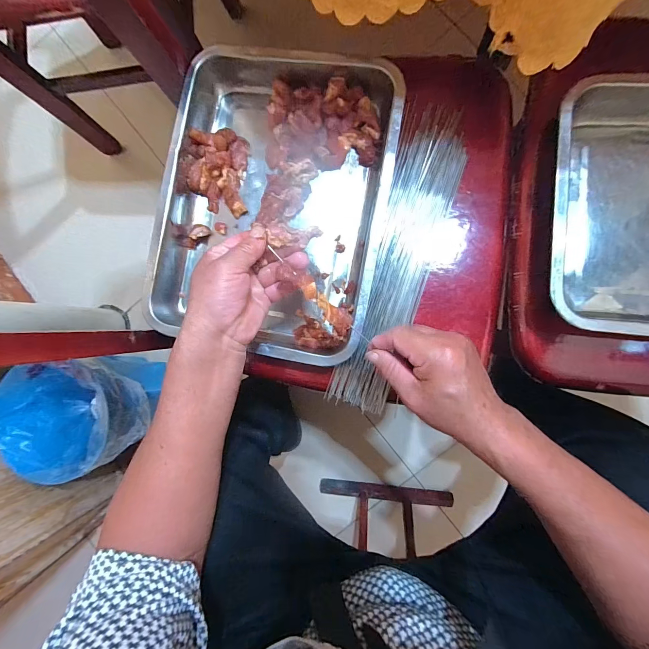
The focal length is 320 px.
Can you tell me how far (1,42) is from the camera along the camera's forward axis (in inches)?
24.84

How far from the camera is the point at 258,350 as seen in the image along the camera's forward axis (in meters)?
0.364

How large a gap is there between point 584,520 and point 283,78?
1.761 feet

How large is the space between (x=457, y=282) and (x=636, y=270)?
0.185 metres

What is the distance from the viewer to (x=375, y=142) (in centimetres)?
38.9

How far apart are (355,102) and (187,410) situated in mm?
391

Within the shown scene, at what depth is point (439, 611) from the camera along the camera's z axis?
33.6 centimetres

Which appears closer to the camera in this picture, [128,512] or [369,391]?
[128,512]

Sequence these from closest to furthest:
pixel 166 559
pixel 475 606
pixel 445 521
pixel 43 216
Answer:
1. pixel 166 559
2. pixel 475 606
3. pixel 445 521
4. pixel 43 216

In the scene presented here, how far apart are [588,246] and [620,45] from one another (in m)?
0.284

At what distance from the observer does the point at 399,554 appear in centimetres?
77.7

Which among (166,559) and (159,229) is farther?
(159,229)

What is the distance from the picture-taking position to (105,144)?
0.930 meters

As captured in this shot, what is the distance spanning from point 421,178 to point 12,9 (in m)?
0.860

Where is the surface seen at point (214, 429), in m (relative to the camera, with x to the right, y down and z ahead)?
(-0.100, 0.095, 0.293)

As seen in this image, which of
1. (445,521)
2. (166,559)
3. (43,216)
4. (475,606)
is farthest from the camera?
(43,216)

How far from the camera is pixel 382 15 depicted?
336mm

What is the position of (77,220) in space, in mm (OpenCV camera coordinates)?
(-723, -305, 942)

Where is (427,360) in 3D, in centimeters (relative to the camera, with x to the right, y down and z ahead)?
(8.3, 2.9, 26.1)

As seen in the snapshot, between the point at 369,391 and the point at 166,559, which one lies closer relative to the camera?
the point at 166,559

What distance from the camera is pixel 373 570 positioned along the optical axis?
1.224ft

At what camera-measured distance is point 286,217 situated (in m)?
0.393

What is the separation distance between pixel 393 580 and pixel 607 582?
20.3cm
